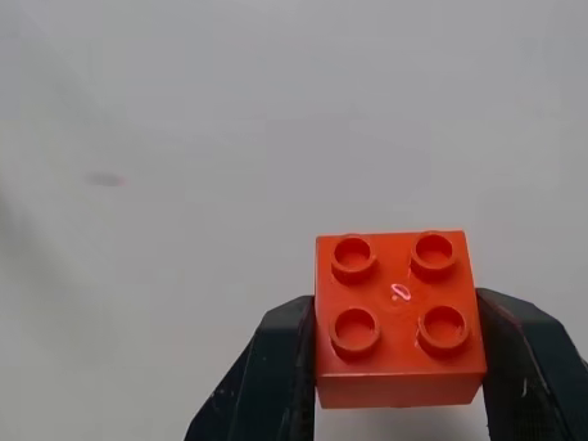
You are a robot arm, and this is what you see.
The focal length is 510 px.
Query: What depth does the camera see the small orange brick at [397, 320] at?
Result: 89 mm
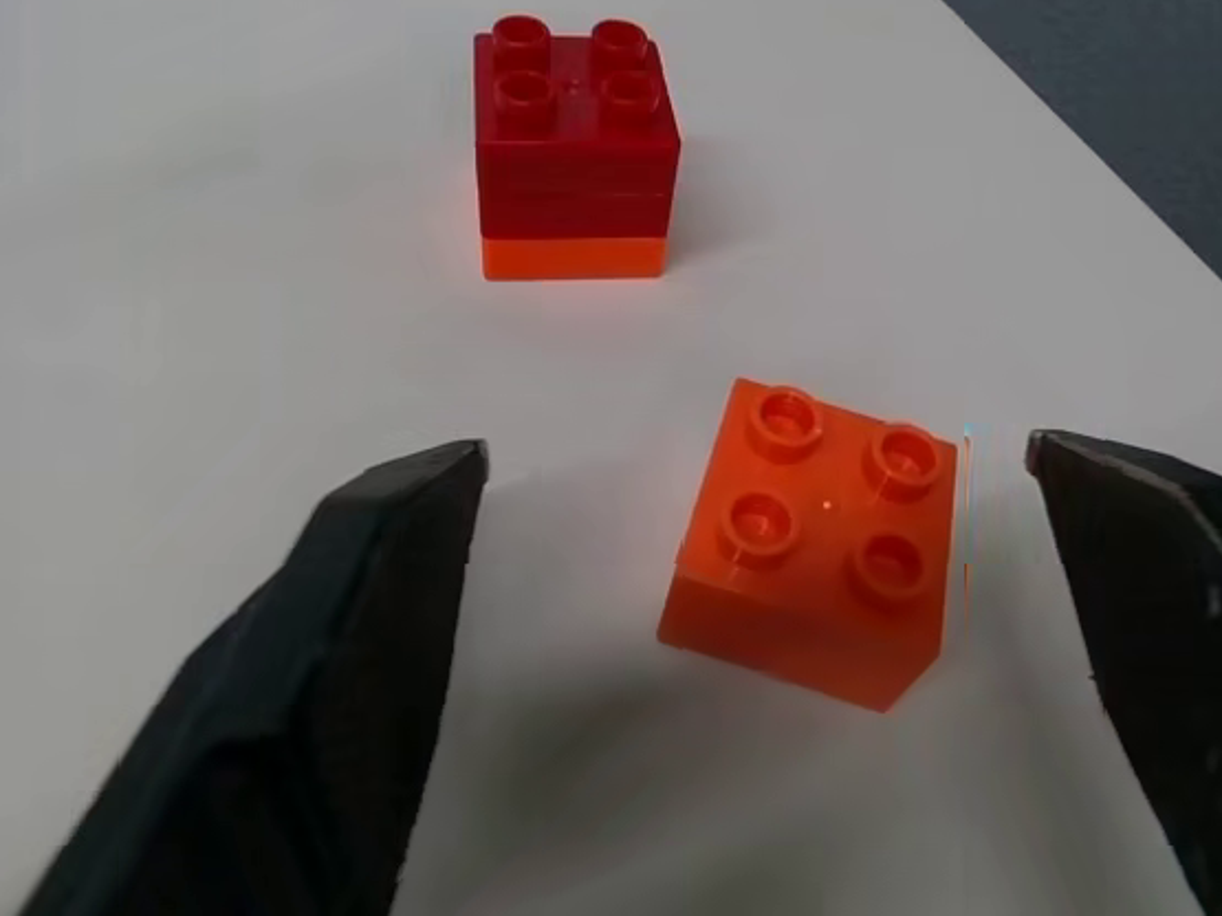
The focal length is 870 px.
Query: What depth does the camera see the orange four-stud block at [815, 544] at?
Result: 104 mm
